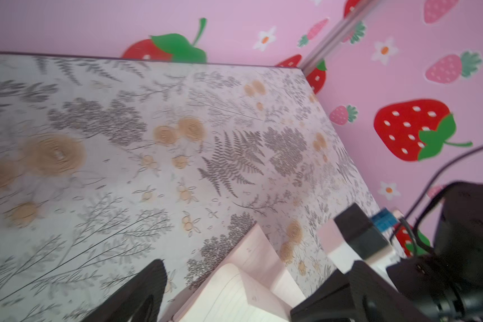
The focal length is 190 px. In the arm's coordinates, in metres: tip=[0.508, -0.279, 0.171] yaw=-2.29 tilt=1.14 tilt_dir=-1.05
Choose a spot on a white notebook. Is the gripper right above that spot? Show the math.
White notebook: at (249, 291)
Where the gripper would land: (180, 277)
Offset right in the image ≈ 0.080 m
Offset up in the image ≈ -0.012 m
Image right, in the arm's axes = (cos(yaw), sin(yaw)) = (cos(-2.29), sin(-2.29)) = (-0.659, -0.752)
Image up, in the arm's axes = (-sin(yaw), cos(yaw)) = (0.752, -0.659)
Move = offset right * image right + offset up * image up = 0.080 * (-0.659, -0.752) + (-0.012) * (0.752, -0.659) = (-0.062, -0.052) m
Target = tip + move = (0.508, -0.279) + (-0.062, -0.052) = (0.446, -0.331) m
Length of the move = sqrt((-0.062)^2 + (-0.052)^2) = 0.081 m
Lined up (within 0.02 m)? 0.081 >= 0.02, so no
